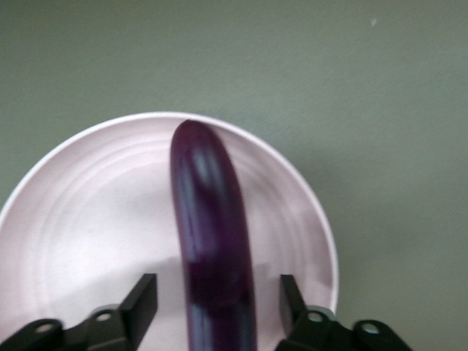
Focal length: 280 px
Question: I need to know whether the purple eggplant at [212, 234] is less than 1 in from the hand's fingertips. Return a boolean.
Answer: false

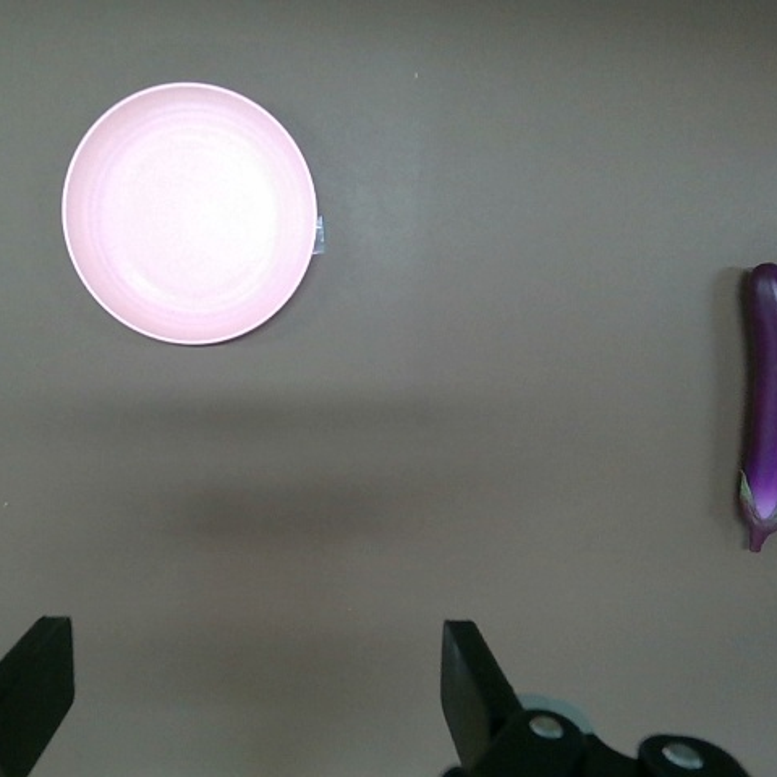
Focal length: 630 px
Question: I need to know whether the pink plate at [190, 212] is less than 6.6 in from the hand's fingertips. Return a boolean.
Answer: false

